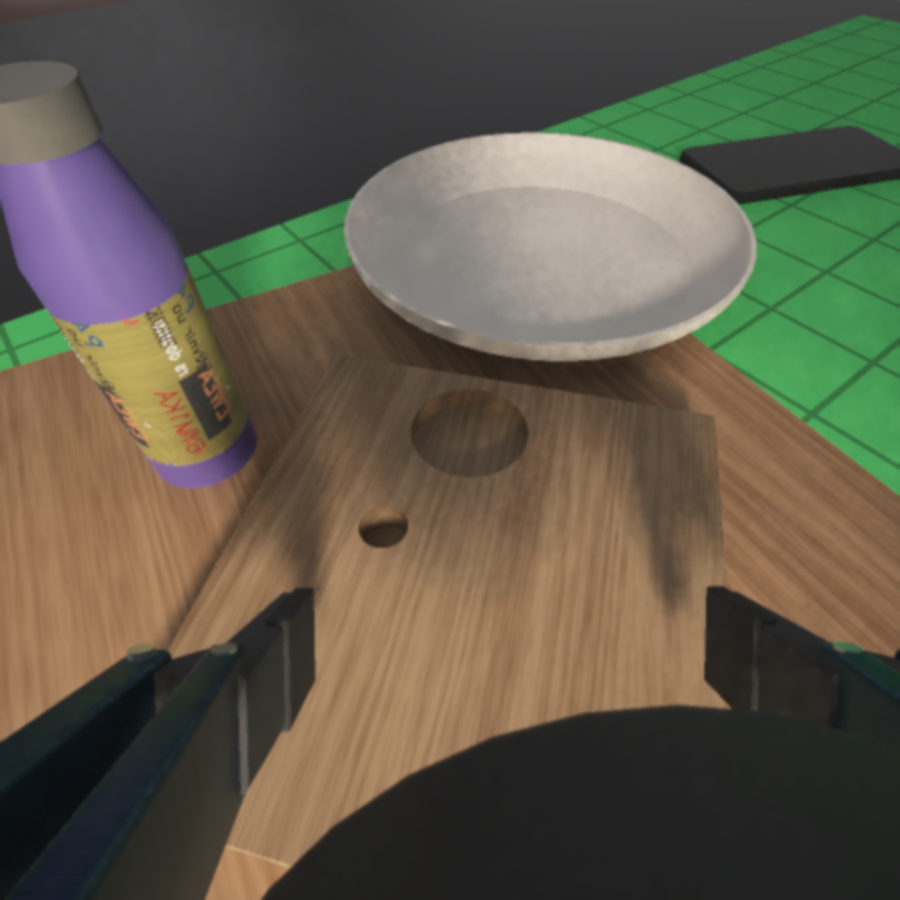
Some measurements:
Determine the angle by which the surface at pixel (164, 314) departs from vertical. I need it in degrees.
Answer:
Approximately 0 degrees
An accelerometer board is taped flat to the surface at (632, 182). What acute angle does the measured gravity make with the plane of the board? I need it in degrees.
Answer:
Approximately 51 degrees
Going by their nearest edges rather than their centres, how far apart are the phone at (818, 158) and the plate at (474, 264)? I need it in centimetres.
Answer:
Approximately 4.5 centimeters
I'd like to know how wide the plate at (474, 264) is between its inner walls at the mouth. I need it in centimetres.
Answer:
Approximately 21.3 centimeters
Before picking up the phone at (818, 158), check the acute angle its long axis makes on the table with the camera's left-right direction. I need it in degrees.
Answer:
Approximately 15 degrees
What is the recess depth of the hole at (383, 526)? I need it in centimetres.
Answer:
Approximately 1.4 centimeters
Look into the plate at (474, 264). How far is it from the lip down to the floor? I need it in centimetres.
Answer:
Approximately 2.4 centimeters
